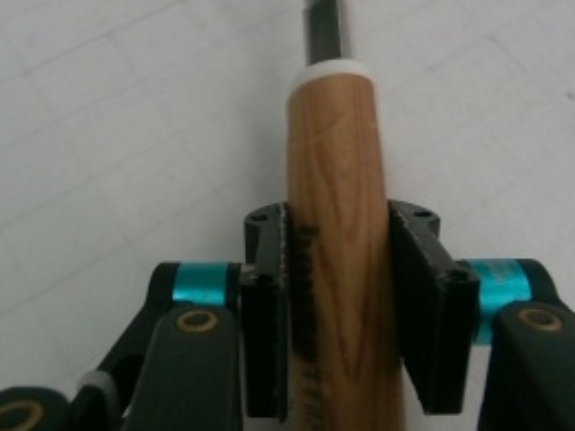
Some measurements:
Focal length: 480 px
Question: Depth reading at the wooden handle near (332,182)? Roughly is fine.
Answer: 9 cm.

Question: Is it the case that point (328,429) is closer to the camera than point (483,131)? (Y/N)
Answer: Y.

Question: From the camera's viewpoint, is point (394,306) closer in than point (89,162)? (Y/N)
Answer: Y.

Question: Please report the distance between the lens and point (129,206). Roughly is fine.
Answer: 12 cm.

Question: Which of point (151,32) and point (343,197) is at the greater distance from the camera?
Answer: Point (151,32).

